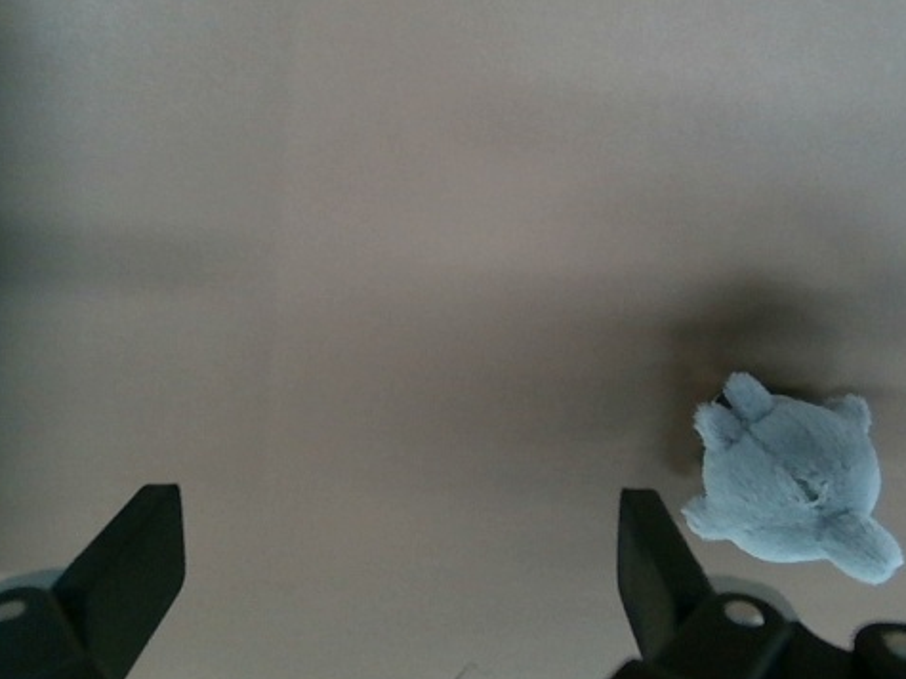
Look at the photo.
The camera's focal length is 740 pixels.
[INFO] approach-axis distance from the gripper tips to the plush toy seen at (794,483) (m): 0.212
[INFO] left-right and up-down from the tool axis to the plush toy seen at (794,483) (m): 0.191 to the right; 0.078 down
